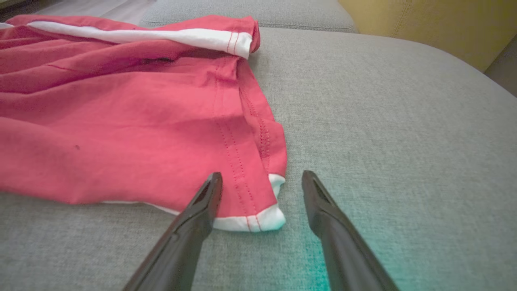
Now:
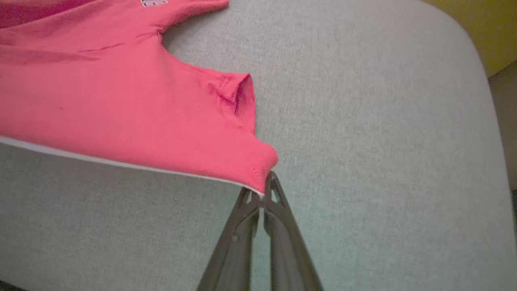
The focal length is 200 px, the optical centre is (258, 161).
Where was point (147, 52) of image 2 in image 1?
[167, 76]
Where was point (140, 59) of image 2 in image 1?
[161, 82]
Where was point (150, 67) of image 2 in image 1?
[177, 87]
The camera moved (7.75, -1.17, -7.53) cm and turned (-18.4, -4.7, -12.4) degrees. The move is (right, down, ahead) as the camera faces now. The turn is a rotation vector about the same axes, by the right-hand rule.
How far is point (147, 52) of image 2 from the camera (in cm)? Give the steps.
Match in image 1: (167, 76)
Lens distortion: small
Without the rotation = (167, 76) rotated by (18.4, 4.7, 12.4) degrees = (199, -32)
Disparity in y = -32 - 52 = -84 px
Pixels from centre = -32 - 161 = -193 px
Depth = (focal length * move down - pixels from centre * move ahead) / disparity = (200 * (-1.17) - (-193) * (-7.53)) / (-84) = (-234 - 1453.29) / (-84) = -1687.29 / (-84) = 20.1 cm
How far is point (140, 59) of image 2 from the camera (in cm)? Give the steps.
Match in image 1: (161, 82)
Lens distortion: small
Without the rotation = (161, 82) rotated by (18.4, 4.7, 12.4) degrees = (191, -24)
Disparity in y = -24 - 59 = -83 px
Pixels from centre = -24 - 161 = -185 px
Depth = (focal length * move down - pixels from centre * move ahead) / disparity = (200 * (-1.17) - (-185) * (-7.53)) / (-83) = (-234 - 1393.05) / (-83) = -1627.05 / (-83) = 19.6 cm
